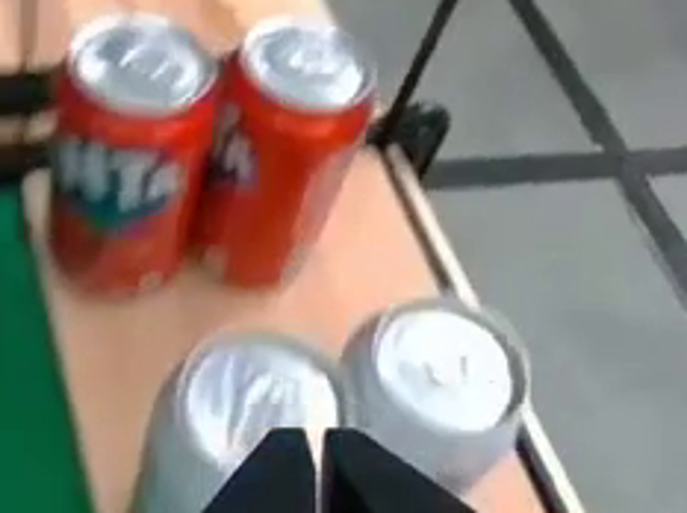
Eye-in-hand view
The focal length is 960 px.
A gripper closing on the red can at pixel column 296, row 81 needs an opening of about 52 millimetres.
From one end to the other, the red can at pixel column 296, row 81 is roughly 123 millimetres.
